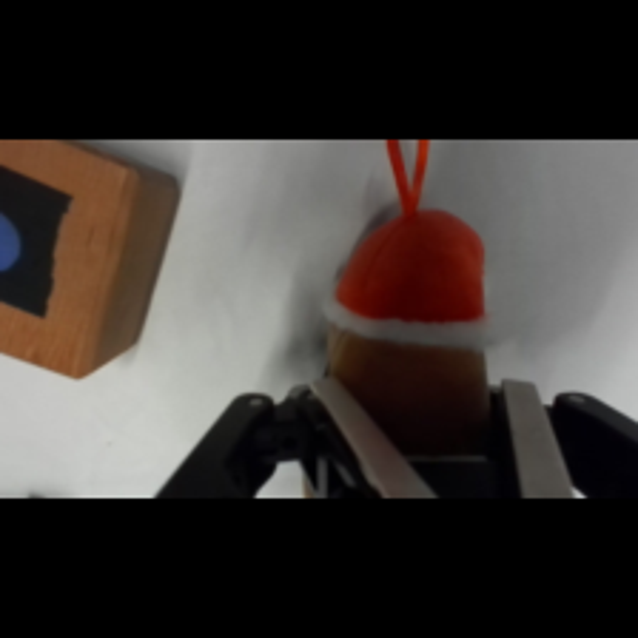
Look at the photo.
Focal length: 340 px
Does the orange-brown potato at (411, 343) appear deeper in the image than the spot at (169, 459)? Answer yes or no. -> no
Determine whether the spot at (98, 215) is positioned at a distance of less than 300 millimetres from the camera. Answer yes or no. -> yes
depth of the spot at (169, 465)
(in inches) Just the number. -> 7.3
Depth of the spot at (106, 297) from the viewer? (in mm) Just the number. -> 129
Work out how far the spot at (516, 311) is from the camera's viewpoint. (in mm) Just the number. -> 164
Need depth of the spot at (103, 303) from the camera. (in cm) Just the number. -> 13.0
